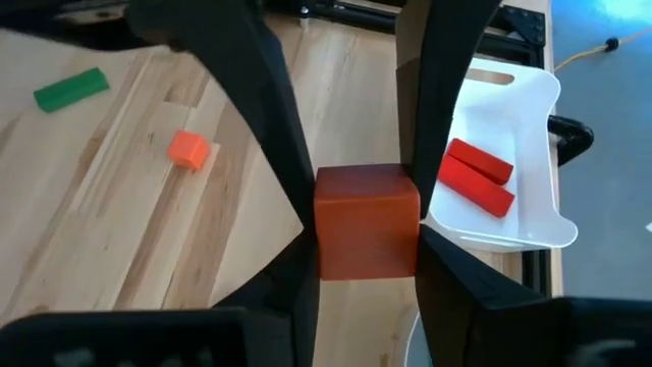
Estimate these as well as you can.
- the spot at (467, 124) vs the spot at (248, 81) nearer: the spot at (248, 81)
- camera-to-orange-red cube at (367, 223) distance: 94 mm
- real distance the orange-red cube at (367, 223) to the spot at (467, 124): 378 mm
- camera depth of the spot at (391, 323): 334 mm
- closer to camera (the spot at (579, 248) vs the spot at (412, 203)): the spot at (412, 203)
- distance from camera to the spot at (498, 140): 419 mm
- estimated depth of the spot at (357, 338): 327 mm
